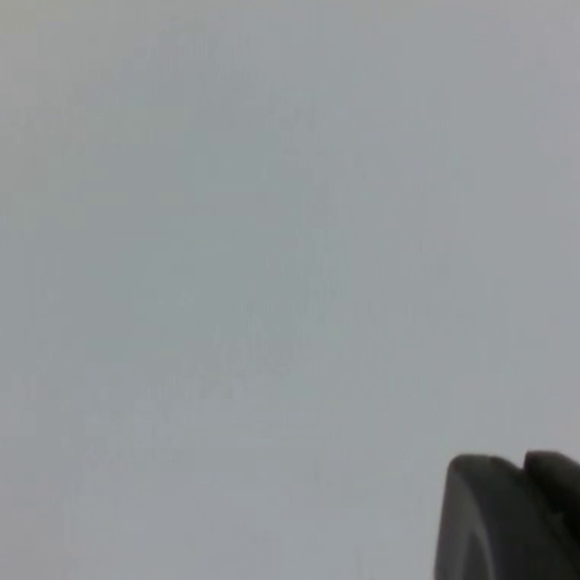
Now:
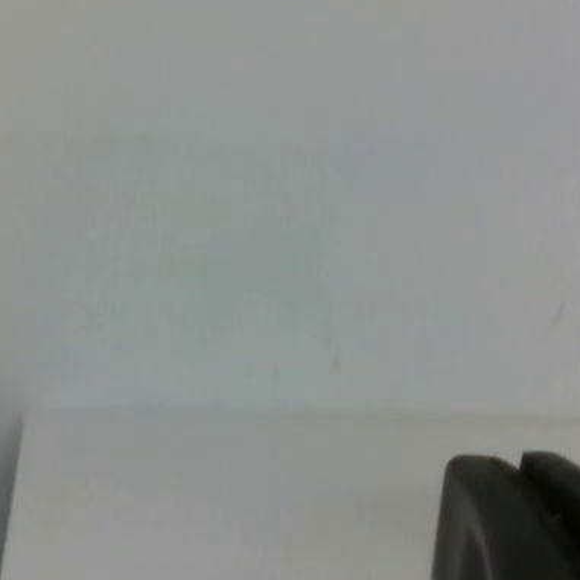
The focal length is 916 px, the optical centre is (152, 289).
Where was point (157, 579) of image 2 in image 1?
out of view
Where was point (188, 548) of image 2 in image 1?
out of view
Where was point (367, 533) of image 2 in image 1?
out of view
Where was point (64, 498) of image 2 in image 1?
out of view
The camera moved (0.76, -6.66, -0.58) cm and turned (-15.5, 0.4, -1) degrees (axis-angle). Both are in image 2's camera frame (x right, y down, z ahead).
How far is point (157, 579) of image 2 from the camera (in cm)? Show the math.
In image 1: out of view, so can't triangulate
Depth by eye ≈ 51.8 cm
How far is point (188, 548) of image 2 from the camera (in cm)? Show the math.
In image 1: out of view, so can't triangulate
Depth by eye ≈ 54.3 cm
